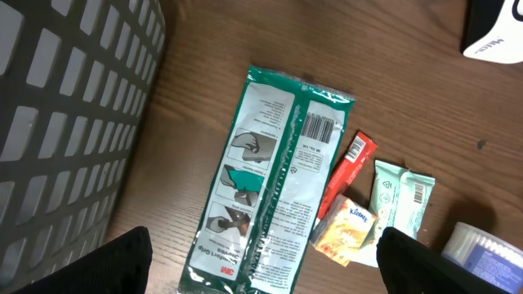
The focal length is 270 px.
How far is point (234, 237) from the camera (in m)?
0.32
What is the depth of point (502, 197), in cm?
36.9
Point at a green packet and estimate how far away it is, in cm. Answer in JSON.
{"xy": [246, 256], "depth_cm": 31.9}
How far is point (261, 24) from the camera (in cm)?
34.3
